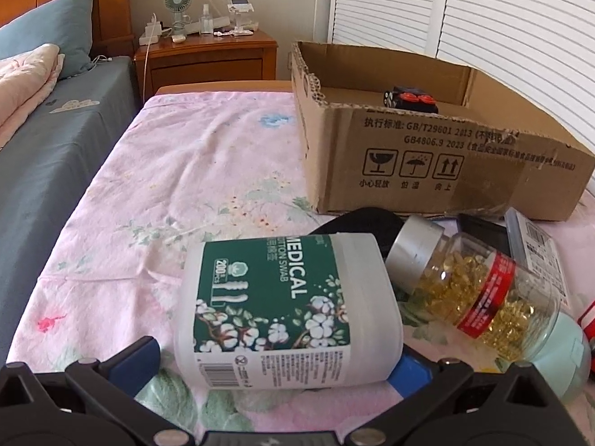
If the capsule bottle @ (x=475, y=291) were knocked straight sideways toward the closer of the photo's left and right edges, which edge would it head for, right or left? right
After a pan to centre the capsule bottle @ (x=475, y=291) that stops halfway, on which side of centre does the capsule bottle @ (x=475, y=291) remain, left or right? right
